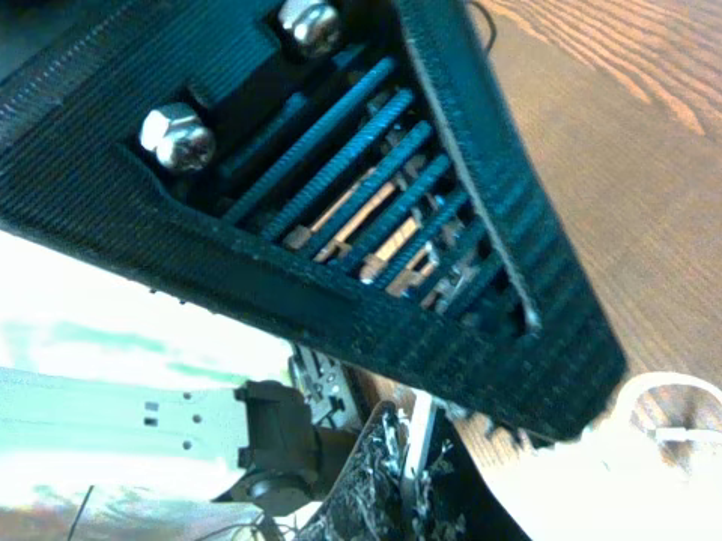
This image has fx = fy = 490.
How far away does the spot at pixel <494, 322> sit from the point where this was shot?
Close to 0.062 m.
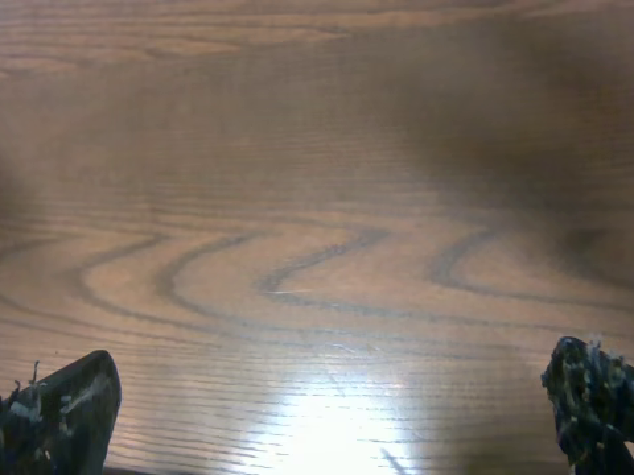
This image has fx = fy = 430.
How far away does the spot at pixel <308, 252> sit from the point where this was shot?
Close to 0.358 m.
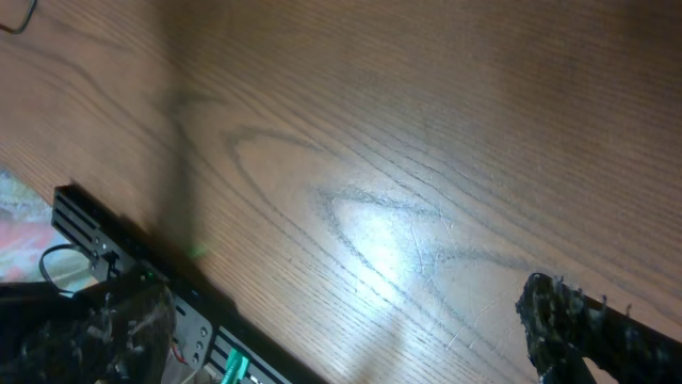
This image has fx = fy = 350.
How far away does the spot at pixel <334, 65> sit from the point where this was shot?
Close to 0.271 m.
